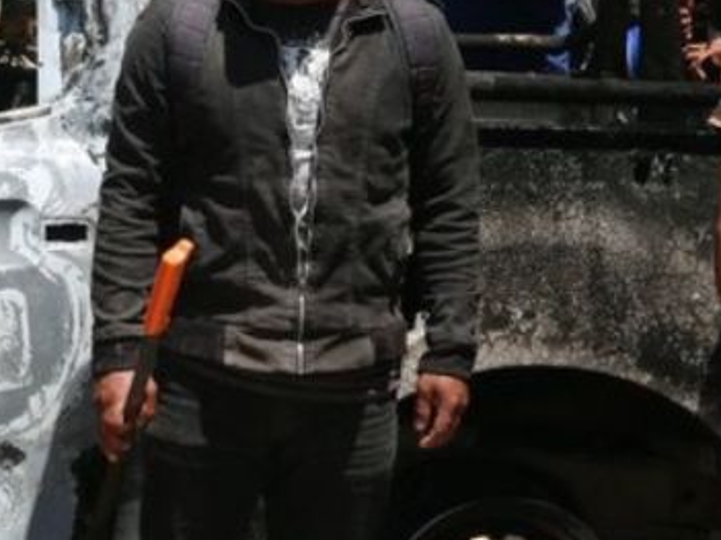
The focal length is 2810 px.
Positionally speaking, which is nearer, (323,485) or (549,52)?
(323,485)

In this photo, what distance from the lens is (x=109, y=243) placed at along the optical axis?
4948 mm

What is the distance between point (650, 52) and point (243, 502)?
133 cm

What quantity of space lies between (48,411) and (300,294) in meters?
0.62

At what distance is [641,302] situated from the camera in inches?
224

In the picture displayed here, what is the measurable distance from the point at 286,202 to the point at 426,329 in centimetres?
39

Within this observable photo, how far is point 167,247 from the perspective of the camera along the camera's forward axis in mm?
5079

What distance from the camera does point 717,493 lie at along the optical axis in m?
6.07

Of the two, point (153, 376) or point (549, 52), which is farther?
point (549, 52)

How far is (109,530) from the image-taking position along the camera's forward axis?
210 inches

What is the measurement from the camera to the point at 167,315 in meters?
4.87

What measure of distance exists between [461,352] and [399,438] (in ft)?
2.05

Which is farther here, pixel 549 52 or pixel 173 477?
pixel 549 52

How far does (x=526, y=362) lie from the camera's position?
5.65 meters

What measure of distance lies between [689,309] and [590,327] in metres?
0.21

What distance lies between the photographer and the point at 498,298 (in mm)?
5623

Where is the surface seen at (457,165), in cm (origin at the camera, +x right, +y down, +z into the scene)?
(17, -19, 509)

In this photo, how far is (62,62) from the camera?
17.8 ft

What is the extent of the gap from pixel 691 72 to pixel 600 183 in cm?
59

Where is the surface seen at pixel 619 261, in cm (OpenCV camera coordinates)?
(52, -2, 567)

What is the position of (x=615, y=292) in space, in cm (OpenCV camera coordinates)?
(51, 5, 567)
